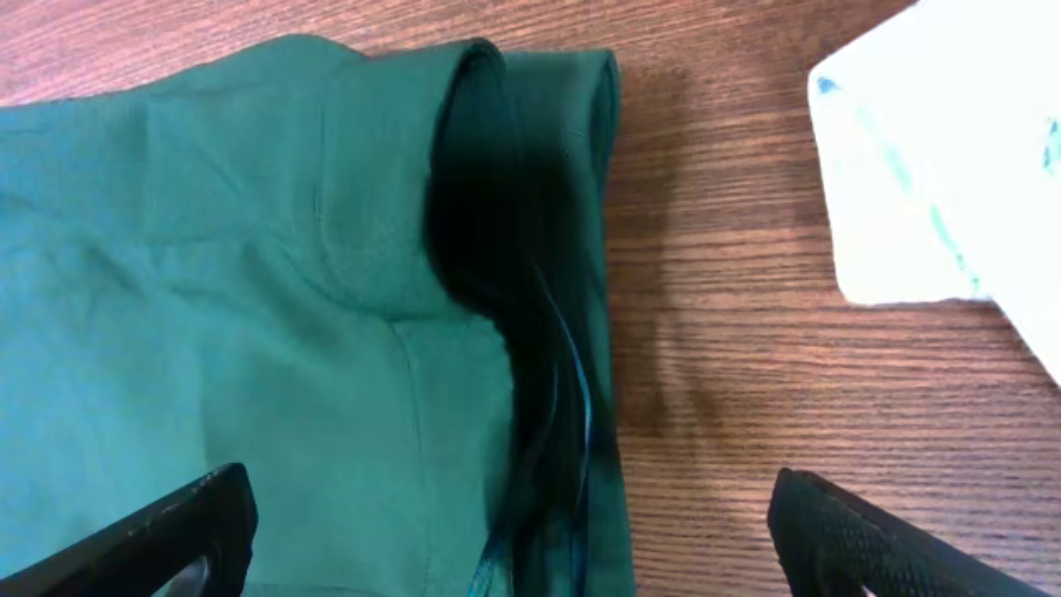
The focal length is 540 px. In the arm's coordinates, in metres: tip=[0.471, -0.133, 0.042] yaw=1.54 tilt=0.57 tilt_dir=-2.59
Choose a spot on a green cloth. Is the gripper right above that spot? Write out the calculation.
Green cloth: pixel (237, 325)
Going straight down, the gripper lands at: (589, 435)
Offset right in the picture ≈ -0.120 m
Offset up in the picture ≈ 0.028 m
Picture right, in the arm's axes = (cos(yaw), sin(yaw)) = (cos(1.54), sin(1.54)) = (0.031, 1.000)
Picture up, in the arm's axes = (-sin(yaw), cos(yaw)) = (-1.000, 0.031)
Move = offset right × picture right + offset up × picture up = -0.120 × (0.031, 1.000) + 0.028 × (-1.000, 0.031) = (-0.032, -0.119) m
Goal = tip + move = (0.471, -0.133) + (-0.032, -0.119) = (0.439, -0.252) m
Distance to move = √((-0.032)² + (-0.119)²) = 0.123 m
Lined up (within 0.02 m)? 0.123 ≥ 0.02, so no
